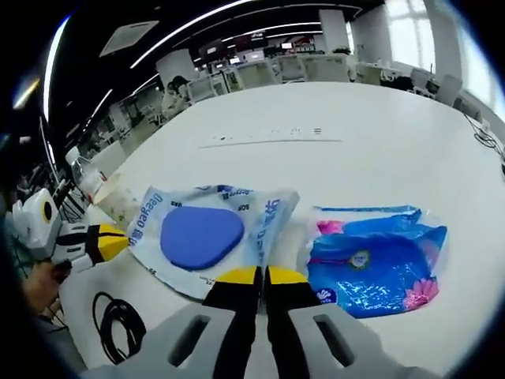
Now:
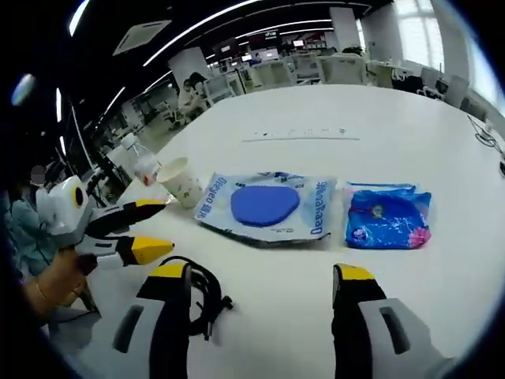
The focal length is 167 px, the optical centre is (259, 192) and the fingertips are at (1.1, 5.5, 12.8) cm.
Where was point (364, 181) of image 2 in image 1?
[342, 202]
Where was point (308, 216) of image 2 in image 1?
[251, 258]
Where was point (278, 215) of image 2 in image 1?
[213, 255]
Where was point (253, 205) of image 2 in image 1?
[185, 236]
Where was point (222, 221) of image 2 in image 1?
[150, 254]
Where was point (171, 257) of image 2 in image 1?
[101, 293]
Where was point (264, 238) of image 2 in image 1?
[190, 291]
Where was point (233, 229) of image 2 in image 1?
[157, 270]
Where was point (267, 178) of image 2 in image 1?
[206, 194]
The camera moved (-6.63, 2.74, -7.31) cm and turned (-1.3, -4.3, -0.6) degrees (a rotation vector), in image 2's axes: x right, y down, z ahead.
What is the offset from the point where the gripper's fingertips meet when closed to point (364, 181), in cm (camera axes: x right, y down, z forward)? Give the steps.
In image 1: (342, 202)
Lens distortion: too large to triangulate
Depth by eye ~ 23.6 cm
Right of the camera ~ 17.3 cm
Down from the camera ~ -1.9 cm
Offset = (right, down, depth) - fingertips = (17.3, -1.9, 23.6) - (1.1, 5.5, 12.8) = (16.2, -7.4, 10.8) cm
Would closing now pinch that exact spot? no
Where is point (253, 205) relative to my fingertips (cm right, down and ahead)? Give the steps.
In image 1: (185, 236)
Lens distortion: too large to triangulate
Depth by eye ~ 25.0 cm
Right of the camera = (x - centre x) * depth / focal length = (253 - 259) * 25.0 / 167 = -0.9 cm
Down from the camera = (y - centre y) * depth / focal length = (205 - 192) * 25.0 / 167 = 1.9 cm
Offset = (right, down, depth) - fingertips = (-0.9, 1.9, 25.0) - (1.1, 5.5, 12.8) = (-2.0, -3.6, 12.2) cm
Would closing now pinch that exact spot? no
